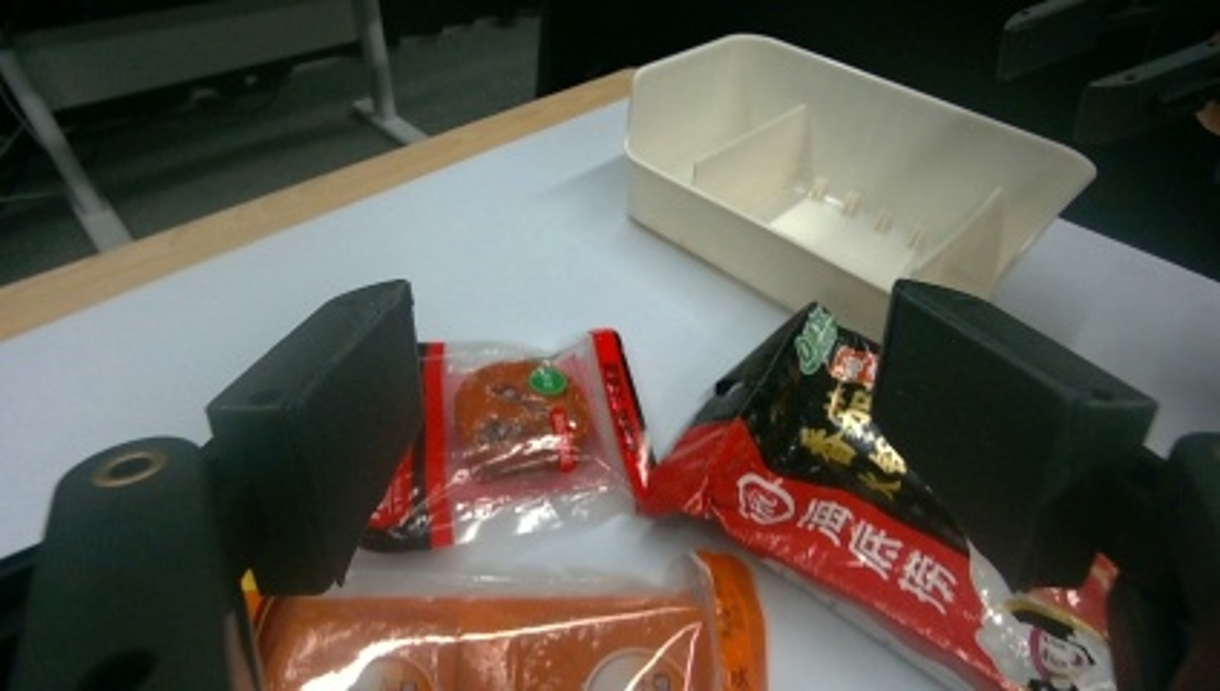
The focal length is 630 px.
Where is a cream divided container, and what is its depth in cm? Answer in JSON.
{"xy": [835, 185], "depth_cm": 43.5}
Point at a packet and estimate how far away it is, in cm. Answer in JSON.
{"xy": [530, 441], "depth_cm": 26.3}
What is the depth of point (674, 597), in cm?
22.7
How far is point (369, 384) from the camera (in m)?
0.084
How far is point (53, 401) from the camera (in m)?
0.282
